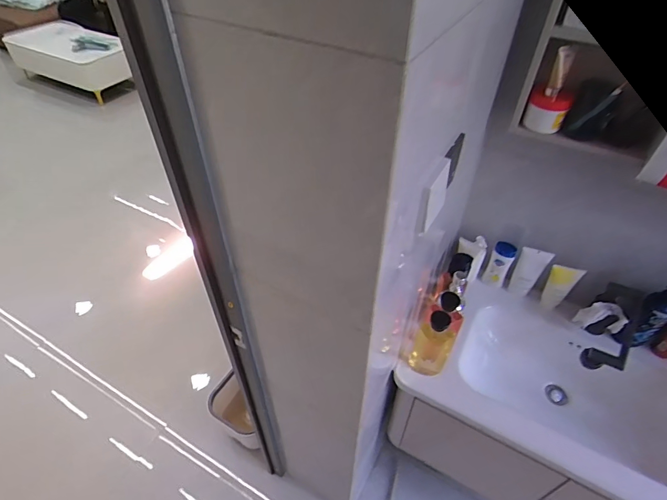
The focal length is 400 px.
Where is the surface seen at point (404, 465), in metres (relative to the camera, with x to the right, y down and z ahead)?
(0.339, 1.028, 1.924)

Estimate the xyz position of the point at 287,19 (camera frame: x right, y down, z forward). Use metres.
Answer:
(-0.042, -0.207, 0.361)

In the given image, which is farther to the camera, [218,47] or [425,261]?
[425,261]

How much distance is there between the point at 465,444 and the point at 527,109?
0.903 meters

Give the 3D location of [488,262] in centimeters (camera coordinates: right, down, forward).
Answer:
(49.1, 3.9, 128.0)

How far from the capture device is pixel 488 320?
127.3 cm

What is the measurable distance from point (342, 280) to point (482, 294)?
839 mm

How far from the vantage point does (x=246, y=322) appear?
83.9cm

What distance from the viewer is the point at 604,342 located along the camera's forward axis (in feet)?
4.129

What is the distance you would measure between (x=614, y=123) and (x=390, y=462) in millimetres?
1557

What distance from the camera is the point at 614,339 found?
4.208 ft

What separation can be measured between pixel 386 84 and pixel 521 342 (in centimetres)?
116.1

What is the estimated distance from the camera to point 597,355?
105.4 cm

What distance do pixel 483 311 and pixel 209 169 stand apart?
1.015m

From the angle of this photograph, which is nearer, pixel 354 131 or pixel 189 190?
pixel 354 131

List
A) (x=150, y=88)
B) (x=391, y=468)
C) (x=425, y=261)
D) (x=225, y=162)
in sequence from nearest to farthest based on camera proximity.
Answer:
1. (x=150, y=88)
2. (x=225, y=162)
3. (x=425, y=261)
4. (x=391, y=468)

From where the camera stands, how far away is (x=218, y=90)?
479 mm

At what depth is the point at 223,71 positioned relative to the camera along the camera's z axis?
0.452 meters

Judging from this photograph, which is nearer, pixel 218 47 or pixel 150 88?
pixel 218 47

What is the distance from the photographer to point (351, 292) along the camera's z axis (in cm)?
59.8

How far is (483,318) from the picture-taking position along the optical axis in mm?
1280

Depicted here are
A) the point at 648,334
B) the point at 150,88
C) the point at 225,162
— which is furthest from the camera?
the point at 648,334

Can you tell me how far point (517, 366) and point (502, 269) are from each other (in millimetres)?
320
